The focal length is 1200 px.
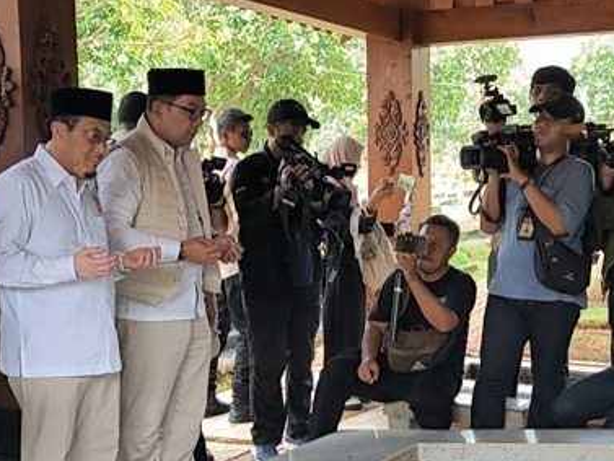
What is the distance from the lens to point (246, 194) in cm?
469

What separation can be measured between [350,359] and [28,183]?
1618 millimetres

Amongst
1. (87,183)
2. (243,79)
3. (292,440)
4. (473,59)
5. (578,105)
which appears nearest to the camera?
(87,183)

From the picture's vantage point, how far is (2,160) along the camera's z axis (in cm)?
367

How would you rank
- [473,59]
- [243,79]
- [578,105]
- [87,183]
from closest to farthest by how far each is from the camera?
[87,183]
[578,105]
[243,79]
[473,59]

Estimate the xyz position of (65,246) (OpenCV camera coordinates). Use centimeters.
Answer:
(-67, 5, 335)

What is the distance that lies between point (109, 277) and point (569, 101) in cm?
169

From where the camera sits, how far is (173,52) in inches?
372

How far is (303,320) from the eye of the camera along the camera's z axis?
491 cm

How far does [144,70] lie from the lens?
919 centimetres

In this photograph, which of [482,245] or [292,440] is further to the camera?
[482,245]

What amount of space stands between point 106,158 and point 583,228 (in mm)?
1634

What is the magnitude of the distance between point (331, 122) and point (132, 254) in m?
8.00

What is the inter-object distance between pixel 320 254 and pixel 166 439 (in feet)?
4.67

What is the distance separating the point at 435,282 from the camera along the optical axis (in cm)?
445

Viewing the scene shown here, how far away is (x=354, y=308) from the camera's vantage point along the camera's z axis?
539cm

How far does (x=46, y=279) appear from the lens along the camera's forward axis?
10.6 ft

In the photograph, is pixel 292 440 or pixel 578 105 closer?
pixel 578 105

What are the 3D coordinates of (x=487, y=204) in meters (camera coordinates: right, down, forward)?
(0.64, -0.09, 4.22)

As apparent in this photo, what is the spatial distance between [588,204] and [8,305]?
6.35 ft

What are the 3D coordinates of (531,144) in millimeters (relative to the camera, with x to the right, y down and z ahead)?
(765, -294, 4065)

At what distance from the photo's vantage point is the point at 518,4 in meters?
6.69

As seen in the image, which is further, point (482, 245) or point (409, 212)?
point (482, 245)
